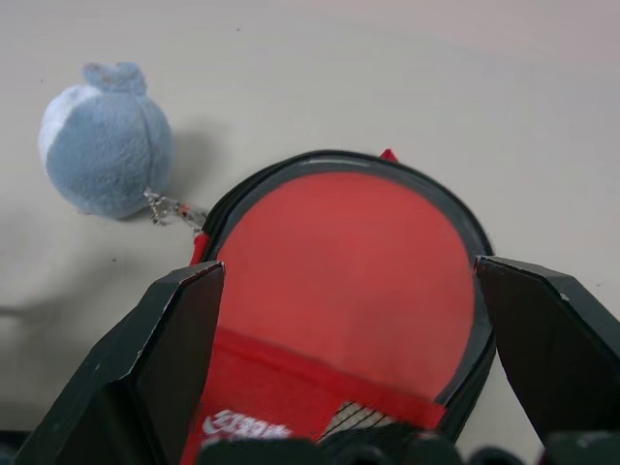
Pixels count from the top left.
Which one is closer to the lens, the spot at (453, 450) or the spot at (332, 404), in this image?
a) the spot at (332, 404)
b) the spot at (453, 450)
b
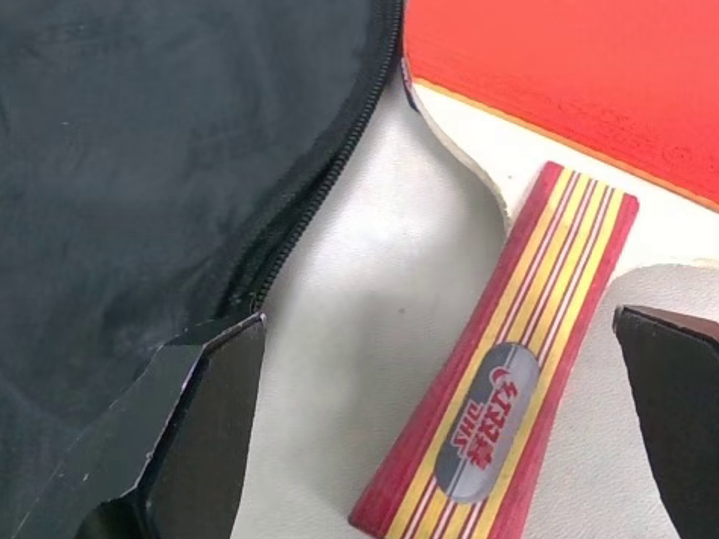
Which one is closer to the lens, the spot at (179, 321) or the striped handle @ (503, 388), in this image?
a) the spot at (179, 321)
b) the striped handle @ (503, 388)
b
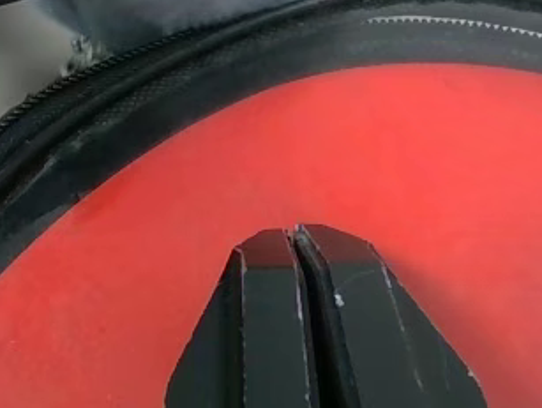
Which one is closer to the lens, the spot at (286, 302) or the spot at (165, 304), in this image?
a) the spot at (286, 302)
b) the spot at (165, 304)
a
